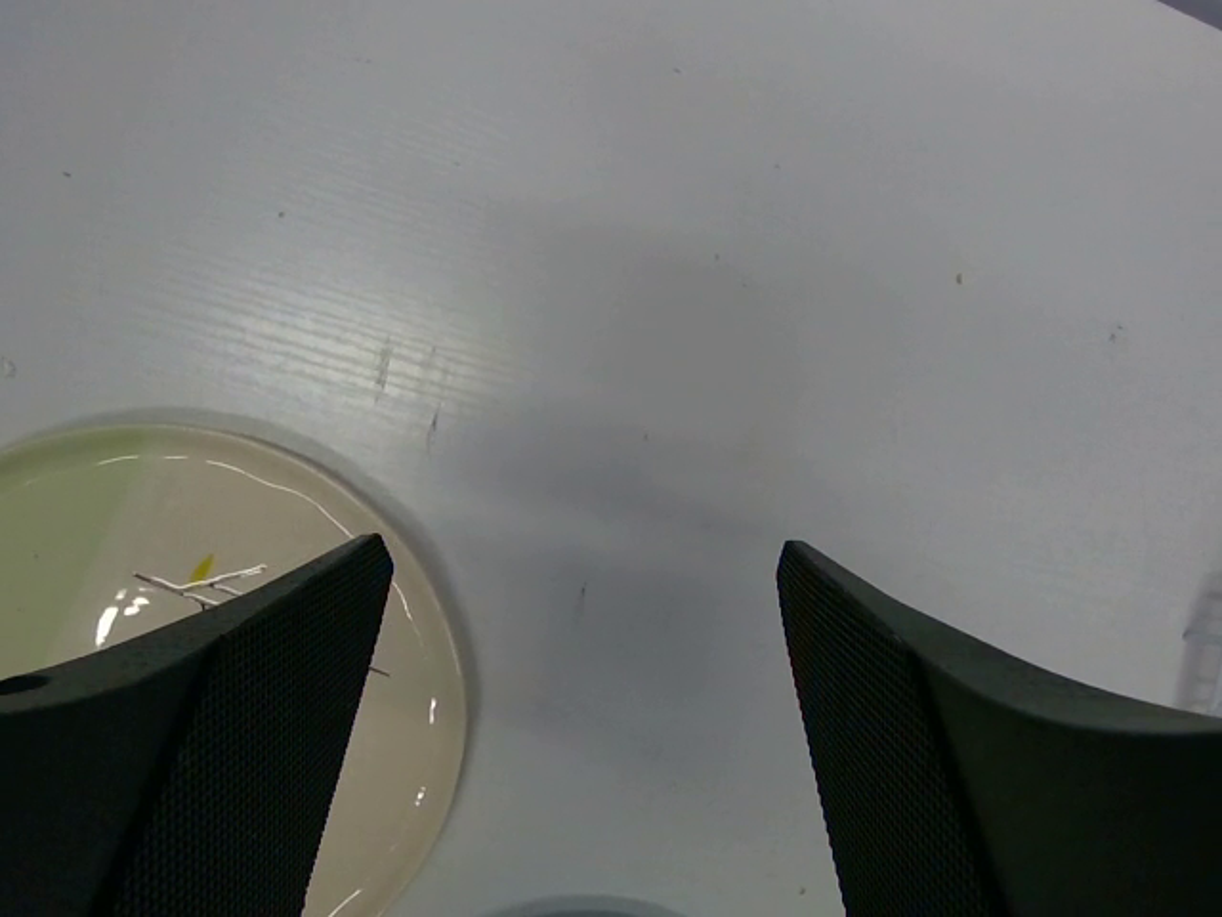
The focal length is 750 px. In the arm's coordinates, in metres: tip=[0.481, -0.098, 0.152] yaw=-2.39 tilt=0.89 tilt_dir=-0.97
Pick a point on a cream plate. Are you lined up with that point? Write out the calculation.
Cream plate: at (176, 505)
Where the gripper would land if lowered straight down: (524, 505)
Gap right in the picture ≈ -0.126 m
Gap up in the picture ≈ -0.001 m
Picture right, in the arm's axes = (cos(yaw), sin(yaw)) = (cos(-2.39), sin(-2.39)) = (-0.731, -0.683)
Picture up, in the arm's axes = (-sin(yaw), cos(yaw)) = (0.683, -0.731)
Move = gap right × picture right + gap up × picture up = -0.126 × (-0.731, -0.683) + (-0.001) × (0.683, -0.731) = (0.091, 0.087) m
Target = tip + move = (0.481, -0.098) + (0.091, 0.087) = (0.572, -0.011) m
Length of the move = √(0.091² + 0.087²) = 0.126 m
Lined up (within 0.02 m)? 0.126 ≥ 0.02, so no
